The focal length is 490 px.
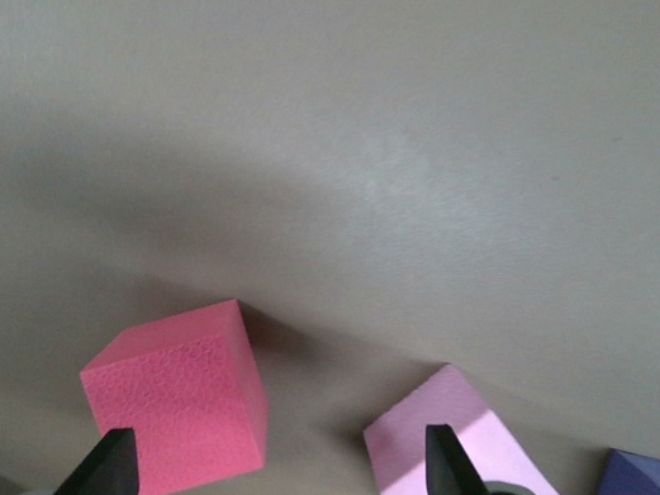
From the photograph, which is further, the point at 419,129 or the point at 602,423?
the point at 602,423

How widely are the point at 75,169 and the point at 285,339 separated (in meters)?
0.13

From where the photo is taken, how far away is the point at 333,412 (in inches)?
10.10

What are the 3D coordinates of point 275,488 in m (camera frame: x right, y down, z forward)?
(-0.029, 0.129, 0.259)

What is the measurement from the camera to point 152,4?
0.23 m

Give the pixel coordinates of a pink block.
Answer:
(470, 447)

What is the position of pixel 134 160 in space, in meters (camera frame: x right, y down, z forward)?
(-0.095, -0.042, 0.235)

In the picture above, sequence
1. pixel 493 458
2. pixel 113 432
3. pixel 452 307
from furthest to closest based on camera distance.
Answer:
1. pixel 452 307
2. pixel 493 458
3. pixel 113 432

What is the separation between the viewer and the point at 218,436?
7.63 inches

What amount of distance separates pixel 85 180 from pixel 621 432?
31.0 centimetres

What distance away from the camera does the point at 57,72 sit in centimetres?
22.8

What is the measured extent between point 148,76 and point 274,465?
20.7 centimetres

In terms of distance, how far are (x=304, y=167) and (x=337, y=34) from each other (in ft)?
0.21

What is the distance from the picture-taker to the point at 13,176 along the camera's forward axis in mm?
232

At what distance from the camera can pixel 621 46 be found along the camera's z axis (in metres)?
0.25

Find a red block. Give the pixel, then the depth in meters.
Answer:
(177,405), 0.191 meters

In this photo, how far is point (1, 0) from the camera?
0.22 meters

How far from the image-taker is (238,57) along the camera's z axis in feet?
0.77
